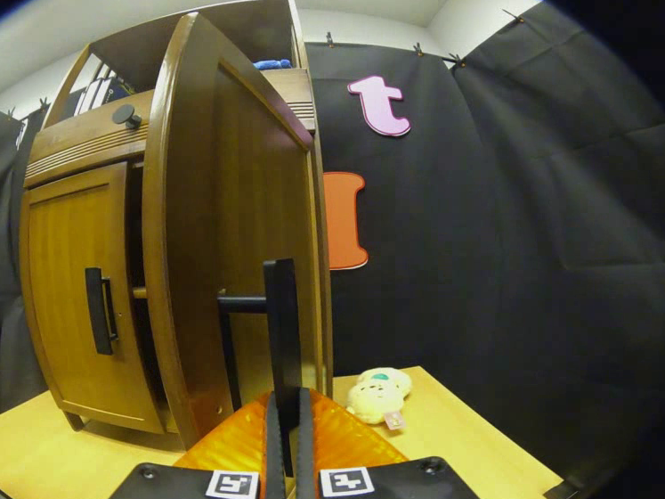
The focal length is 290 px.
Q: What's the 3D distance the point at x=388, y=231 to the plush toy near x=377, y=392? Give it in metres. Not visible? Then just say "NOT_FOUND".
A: 0.552
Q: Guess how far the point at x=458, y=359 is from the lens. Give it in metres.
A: 0.897
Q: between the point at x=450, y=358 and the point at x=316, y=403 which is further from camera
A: point at x=450, y=358
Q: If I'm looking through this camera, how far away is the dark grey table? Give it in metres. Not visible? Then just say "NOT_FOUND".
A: NOT_FOUND
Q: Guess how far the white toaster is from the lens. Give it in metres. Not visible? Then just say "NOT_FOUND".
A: NOT_FOUND
